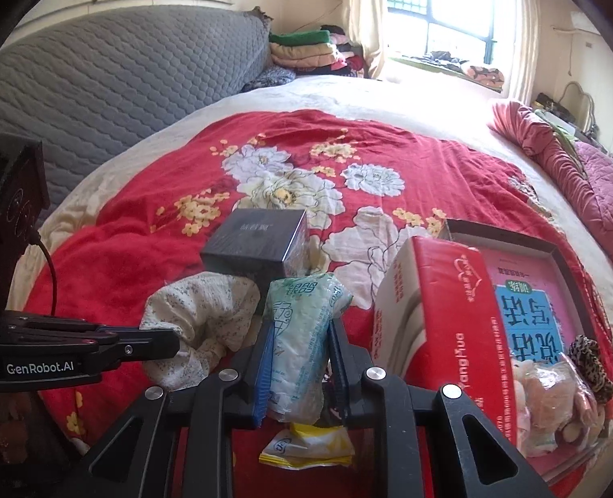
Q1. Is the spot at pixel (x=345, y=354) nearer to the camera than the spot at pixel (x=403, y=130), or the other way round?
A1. The spot at pixel (x=345, y=354).

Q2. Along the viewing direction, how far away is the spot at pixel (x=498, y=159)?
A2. 48.8 centimeters.

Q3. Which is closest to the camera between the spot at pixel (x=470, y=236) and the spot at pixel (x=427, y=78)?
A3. The spot at pixel (x=470, y=236).

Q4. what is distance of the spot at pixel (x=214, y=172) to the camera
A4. 41.0 centimeters.

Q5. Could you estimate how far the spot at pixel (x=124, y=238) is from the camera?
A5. 28.3 centimeters.

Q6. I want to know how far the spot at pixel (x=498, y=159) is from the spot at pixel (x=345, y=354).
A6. 69.9 centimeters.

